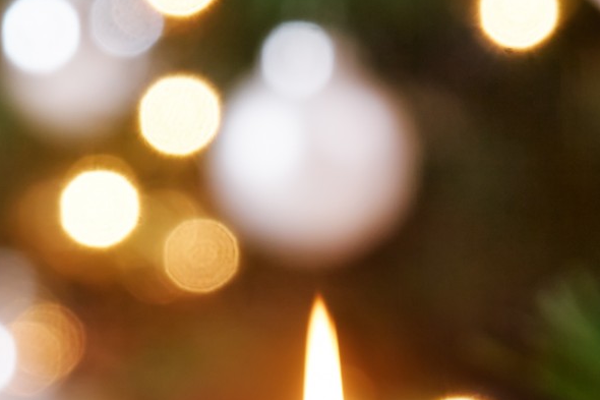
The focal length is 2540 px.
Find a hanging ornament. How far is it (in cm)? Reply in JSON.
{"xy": [312, 153], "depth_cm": 62.9}
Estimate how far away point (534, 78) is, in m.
0.655
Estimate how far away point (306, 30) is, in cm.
65.2
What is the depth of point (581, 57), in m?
0.633
